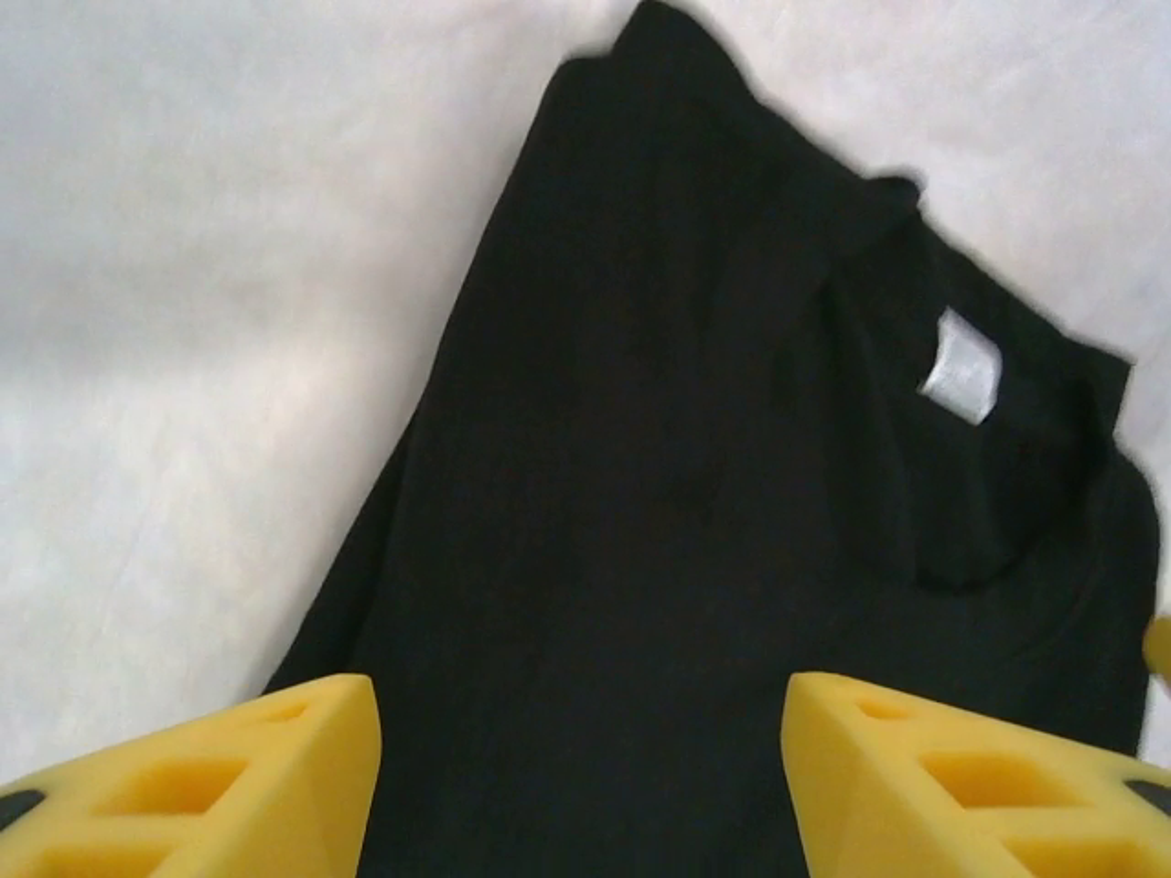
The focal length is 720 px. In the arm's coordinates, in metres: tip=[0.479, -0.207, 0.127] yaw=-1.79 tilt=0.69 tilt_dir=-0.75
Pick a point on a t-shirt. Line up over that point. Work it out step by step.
T-shirt: at (696, 551)
Spot straight below the gripper: (432, 628)
Offset right in the image ≈ 0.077 m
Offset up in the image ≈ 0.017 m
Image right, in the arm's axes = (cos(yaw), sin(yaw)) = (cos(-1.79), sin(-1.79)) = (-0.217, -0.976)
Image up, in the arm's axes = (-sin(yaw), cos(yaw)) = (0.976, -0.217)
Move = offset right × image right + offset up × image up = 0.077 × (-0.217, -0.976) + 0.017 × (0.976, -0.217) = (0.000, -0.079) m
Target = tip + move = (0.479, -0.207) + (0.000, -0.079) = (0.479, -0.286) m
Distance to move = √(0.000² + (-0.079)²) = 0.079 m
Lined up to begin with (within 0.02 m)? 0.079 ≥ 0.02, so no
